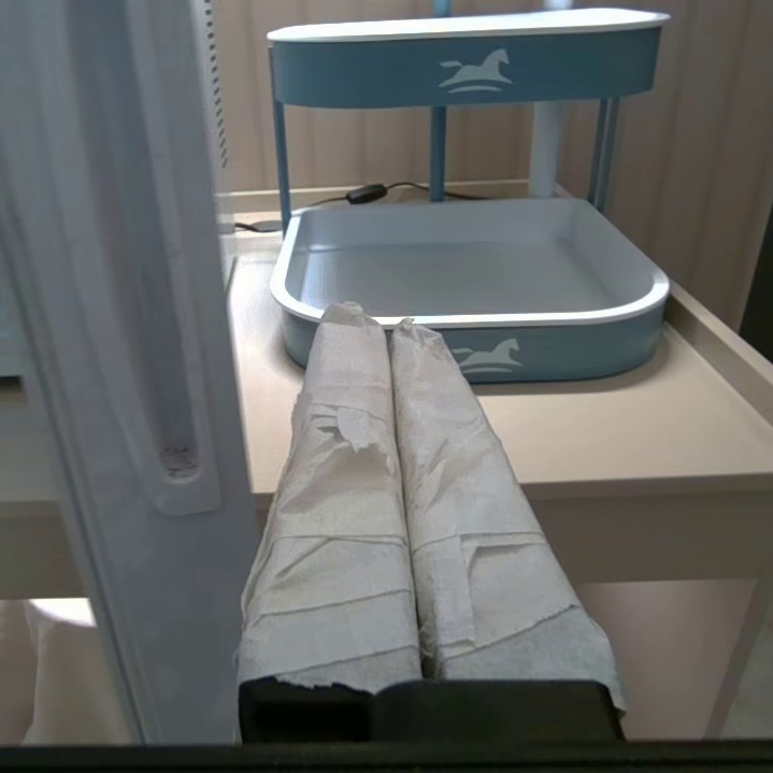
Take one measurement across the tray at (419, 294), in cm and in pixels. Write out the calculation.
Physical span ~ 33.0 cm
Edges: (276, 300), (669, 285)
Span in the image = sqrt((669 - 276)**2 + (300 - 285)**2) = 393 px
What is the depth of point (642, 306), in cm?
54.7
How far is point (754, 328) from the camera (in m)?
2.27
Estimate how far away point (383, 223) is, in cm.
83.7
